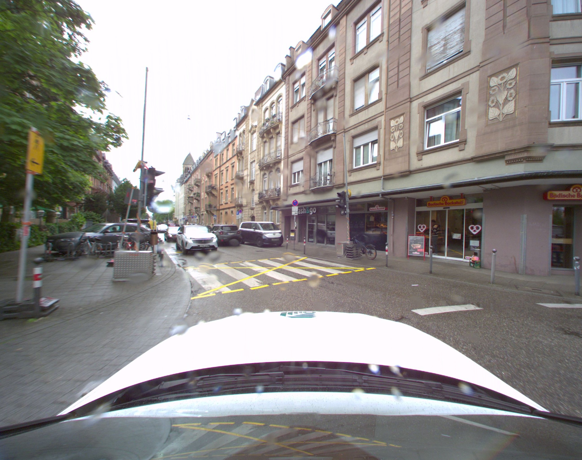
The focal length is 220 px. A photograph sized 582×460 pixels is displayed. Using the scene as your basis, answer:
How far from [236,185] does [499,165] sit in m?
28.3

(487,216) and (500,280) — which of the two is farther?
(487,216)

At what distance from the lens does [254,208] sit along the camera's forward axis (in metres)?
26.1

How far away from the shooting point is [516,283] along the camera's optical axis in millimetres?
6287

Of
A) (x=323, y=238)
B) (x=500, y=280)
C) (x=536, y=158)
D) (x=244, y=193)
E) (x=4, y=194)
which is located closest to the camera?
(x=500, y=280)

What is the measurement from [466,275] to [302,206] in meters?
11.5

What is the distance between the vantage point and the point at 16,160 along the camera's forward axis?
20.0ft

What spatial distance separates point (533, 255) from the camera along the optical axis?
7.29m

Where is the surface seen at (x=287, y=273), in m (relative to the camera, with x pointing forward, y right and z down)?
(7.22, -0.24, 1.47)

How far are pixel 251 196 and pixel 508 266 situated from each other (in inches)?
954

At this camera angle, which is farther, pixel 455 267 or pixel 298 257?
pixel 298 257

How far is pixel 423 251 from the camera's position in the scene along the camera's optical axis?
9.81 meters

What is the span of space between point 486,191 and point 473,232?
1738 millimetres

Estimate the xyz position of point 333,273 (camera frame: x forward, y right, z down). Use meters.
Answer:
(7.21, 1.28, 1.47)

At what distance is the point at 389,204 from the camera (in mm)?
11373

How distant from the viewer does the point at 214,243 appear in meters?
12.5

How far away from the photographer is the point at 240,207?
29.7 meters

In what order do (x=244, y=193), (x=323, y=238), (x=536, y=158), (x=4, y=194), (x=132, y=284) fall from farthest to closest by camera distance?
(x=244, y=193) → (x=323, y=238) → (x=4, y=194) → (x=536, y=158) → (x=132, y=284)

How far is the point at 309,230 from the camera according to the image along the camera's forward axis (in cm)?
2011

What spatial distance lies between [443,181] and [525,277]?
4474 mm

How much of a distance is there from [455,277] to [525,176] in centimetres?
362

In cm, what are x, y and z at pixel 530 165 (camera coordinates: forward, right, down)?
(743, 802, -211)
